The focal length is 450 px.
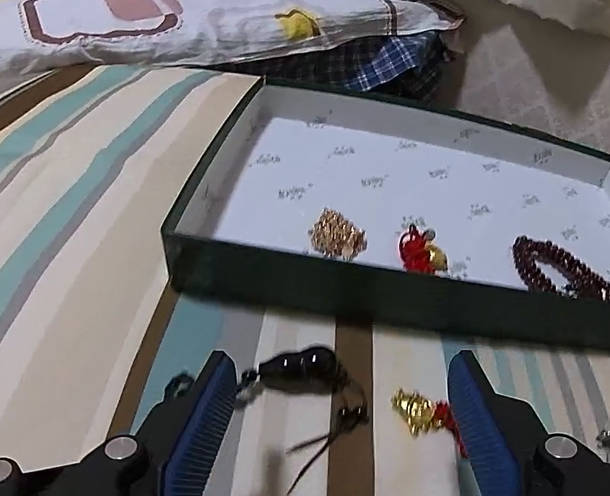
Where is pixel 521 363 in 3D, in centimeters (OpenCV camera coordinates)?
(10.3, 5.6, 19.0)

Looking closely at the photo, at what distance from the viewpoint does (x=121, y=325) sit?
18.3 centimetres

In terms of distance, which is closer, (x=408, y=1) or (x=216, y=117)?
(x=216, y=117)

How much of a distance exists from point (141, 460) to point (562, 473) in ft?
0.25

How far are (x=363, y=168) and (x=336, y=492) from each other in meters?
0.23

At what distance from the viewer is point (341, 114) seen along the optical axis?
0.35 m

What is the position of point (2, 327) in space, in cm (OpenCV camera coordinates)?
(-14.1, 3.6, 16.9)

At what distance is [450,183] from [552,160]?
0.12 metres

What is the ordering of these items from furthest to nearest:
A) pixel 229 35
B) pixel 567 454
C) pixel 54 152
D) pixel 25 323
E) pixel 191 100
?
pixel 229 35
pixel 191 100
pixel 54 152
pixel 25 323
pixel 567 454

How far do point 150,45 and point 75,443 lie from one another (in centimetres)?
57.4

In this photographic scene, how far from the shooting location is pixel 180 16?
2.051 ft

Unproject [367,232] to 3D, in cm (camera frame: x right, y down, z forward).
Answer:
(3.5, -0.9, 25.4)

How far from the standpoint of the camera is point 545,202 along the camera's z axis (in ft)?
1.03

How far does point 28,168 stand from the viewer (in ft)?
0.88

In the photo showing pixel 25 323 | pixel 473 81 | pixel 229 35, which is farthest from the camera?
pixel 473 81

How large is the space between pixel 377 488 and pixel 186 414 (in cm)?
8.8

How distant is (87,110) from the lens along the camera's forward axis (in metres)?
0.35

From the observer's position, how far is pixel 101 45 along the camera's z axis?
0.52m

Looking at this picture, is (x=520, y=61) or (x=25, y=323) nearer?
(x=25, y=323)

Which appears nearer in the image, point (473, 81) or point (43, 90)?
point (43, 90)

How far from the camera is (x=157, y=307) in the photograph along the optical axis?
0.19 m

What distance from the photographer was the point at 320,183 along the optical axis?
289 millimetres

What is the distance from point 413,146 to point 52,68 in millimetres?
466
